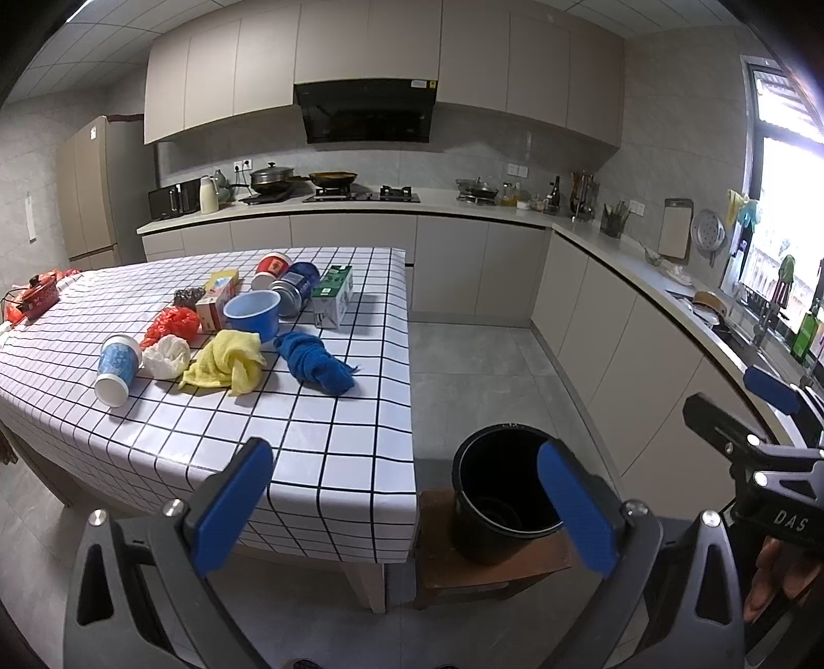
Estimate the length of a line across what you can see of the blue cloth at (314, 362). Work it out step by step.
True span ≈ 5.1 cm
Opposite edges: (297, 382), (326, 349)
Apparent span = √((326 − 297)² + (382 − 349)²) = 44 px
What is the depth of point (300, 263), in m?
0.509
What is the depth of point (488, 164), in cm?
195.6
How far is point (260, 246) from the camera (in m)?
1.801
